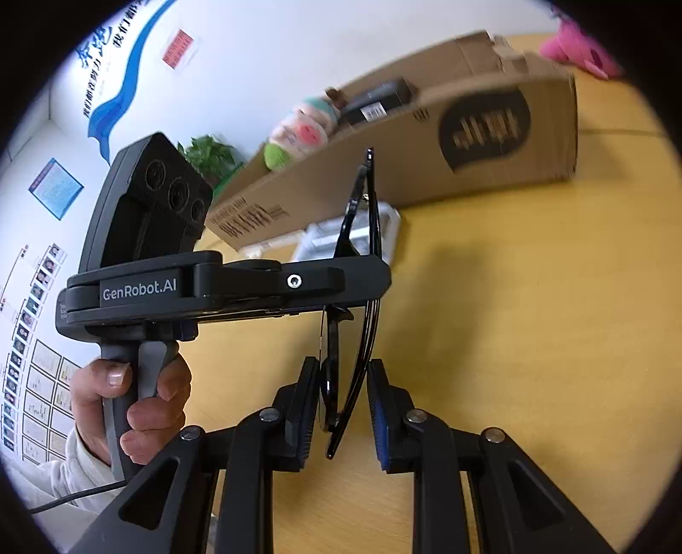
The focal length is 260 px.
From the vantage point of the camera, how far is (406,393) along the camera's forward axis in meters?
0.09

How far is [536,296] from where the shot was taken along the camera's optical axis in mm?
115

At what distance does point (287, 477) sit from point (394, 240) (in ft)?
0.62

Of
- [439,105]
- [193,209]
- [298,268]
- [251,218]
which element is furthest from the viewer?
[251,218]

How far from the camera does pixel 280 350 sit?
0.22m

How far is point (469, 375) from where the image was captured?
0.12 metres

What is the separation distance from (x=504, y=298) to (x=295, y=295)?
0.11m

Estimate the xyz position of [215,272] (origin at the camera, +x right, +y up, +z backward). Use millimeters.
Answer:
(-37, 7, -70)

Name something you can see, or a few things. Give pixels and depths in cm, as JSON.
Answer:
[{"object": "sunglasses", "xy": [330, 387], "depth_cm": 10.6}, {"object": "pig plush", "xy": [298, 132], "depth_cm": 36.4}]

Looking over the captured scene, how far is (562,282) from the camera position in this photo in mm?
108

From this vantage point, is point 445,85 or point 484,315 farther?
point 445,85

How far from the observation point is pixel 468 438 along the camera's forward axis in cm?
6.8

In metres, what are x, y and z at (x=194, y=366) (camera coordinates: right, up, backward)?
(-0.202, -0.096, -0.308)

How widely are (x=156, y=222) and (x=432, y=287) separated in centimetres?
17.0

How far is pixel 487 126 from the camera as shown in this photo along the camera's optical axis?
0.12m

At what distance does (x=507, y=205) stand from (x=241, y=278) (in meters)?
0.18

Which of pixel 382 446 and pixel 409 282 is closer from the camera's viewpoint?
pixel 382 446

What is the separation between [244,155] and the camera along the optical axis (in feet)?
4.09
